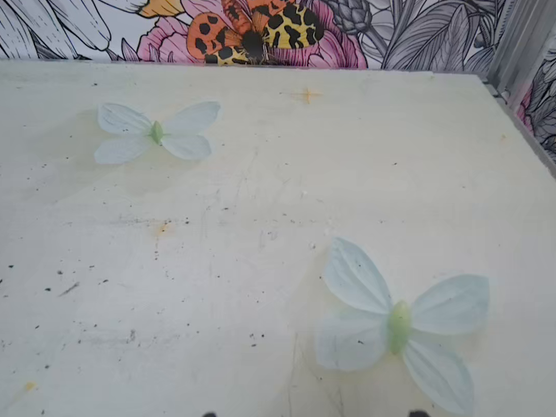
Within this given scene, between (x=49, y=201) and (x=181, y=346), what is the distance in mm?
145

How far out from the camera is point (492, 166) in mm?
276

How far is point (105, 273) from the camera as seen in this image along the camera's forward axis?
0.706ft

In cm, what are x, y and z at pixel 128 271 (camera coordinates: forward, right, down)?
(21.6, -8.7, 3.6)

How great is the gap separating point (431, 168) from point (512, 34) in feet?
0.801

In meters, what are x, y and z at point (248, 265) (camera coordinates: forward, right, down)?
(0.217, -0.017, 0.034)

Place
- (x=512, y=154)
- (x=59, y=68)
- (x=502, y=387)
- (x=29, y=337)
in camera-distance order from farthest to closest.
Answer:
(x=59, y=68)
(x=512, y=154)
(x=29, y=337)
(x=502, y=387)

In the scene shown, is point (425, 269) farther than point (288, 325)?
Yes

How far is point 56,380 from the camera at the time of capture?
0.175 meters

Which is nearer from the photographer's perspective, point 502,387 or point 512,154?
point 502,387

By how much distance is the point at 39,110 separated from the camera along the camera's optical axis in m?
0.329

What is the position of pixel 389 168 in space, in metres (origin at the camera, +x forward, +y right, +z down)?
(0.276, 0.092, -0.029)

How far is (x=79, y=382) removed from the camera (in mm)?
174

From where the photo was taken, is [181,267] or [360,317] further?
[181,267]

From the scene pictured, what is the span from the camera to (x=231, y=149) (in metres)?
0.292

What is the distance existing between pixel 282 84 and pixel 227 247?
19.7 centimetres

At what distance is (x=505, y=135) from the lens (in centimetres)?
30.5

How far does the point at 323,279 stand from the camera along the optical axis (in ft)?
0.684

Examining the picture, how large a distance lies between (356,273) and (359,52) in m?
0.302

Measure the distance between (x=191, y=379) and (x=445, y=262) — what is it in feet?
0.540

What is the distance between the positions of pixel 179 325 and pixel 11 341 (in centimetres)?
8.2

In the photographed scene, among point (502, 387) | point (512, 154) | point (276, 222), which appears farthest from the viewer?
point (512, 154)

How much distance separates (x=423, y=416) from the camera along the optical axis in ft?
0.262
